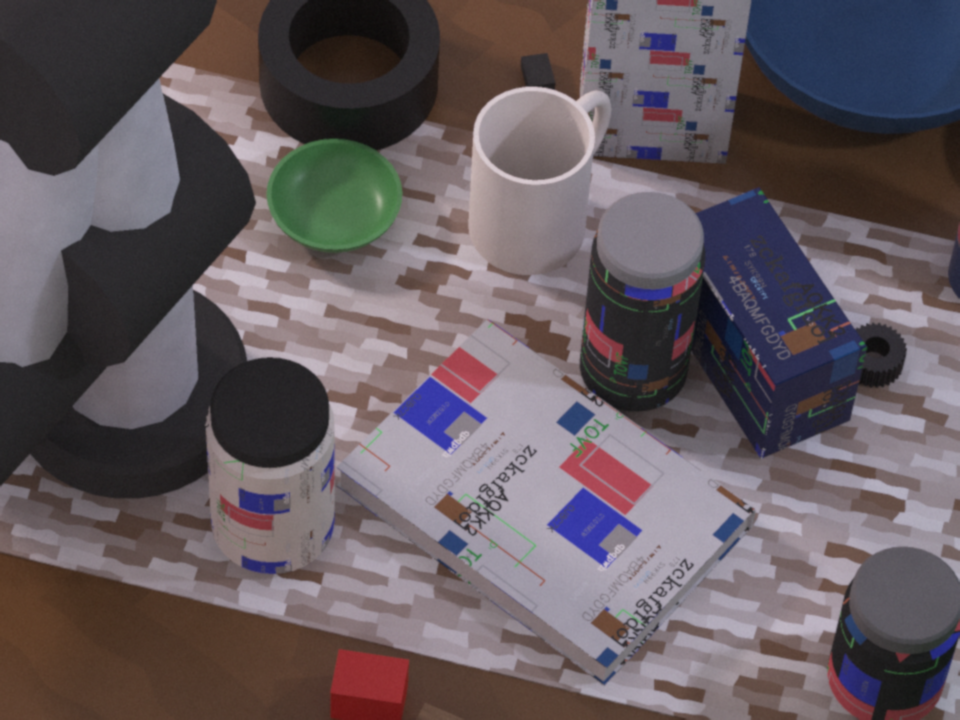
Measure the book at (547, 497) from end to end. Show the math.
Physical size ≈ 20.6 cm
Endpoints: (409, 395), (683, 599)
Apparent size = √((683 - 409)² + (599 - 395)²) = 342 px
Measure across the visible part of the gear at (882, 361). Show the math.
Physical size ≈ 3.9 cm
Endpoints: (880, 323), (884, 385)
Apparent size = √((884 - 880)² + (385 - 323)²) = 62 px
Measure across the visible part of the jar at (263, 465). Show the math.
Physical size ≈ 7.1 cm
Endpoints: (208, 465), (334, 465)
Apparent size = 334 - 208 = 126 px
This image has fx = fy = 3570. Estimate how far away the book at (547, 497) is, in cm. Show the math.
Distance from the camera = focal length · physical size / apparent size = 3570 · 20.6 / 342 = 215.0 cm
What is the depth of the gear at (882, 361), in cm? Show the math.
Distance from the camera = focal length · physical size / apparent size = 3570 · 3.9 / 62 = 224.6 cm
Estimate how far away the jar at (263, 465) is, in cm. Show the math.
Distance from the camera = focal length · physical size / apparent size = 3570 · 7.1 / 126 = 201.2 cm
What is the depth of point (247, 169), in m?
2.244
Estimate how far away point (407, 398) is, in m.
2.129
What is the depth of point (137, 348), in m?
2.028
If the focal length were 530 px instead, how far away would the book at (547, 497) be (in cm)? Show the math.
Distance from the camera = focal length · physical size / apparent size = 530 · 20.6 / 342 = 31.9 cm
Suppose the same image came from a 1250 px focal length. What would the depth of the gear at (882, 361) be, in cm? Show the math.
Distance from the camera = focal length · physical size / apparent size = 1250 · 3.9 / 62 = 78.6 cm
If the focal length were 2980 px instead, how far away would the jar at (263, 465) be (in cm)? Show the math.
Distance from the camera = focal length · physical size / apparent size = 2980 · 7.1 / 126 = 167.9 cm
